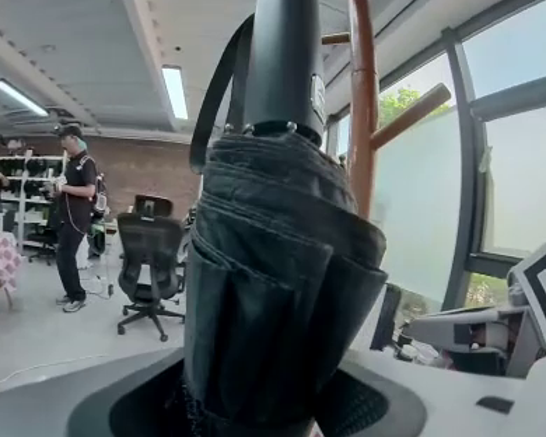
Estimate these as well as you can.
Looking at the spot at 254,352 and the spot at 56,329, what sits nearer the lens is the spot at 254,352.
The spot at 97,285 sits 204.3cm from the camera.
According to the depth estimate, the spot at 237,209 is 6.2cm from the camera.
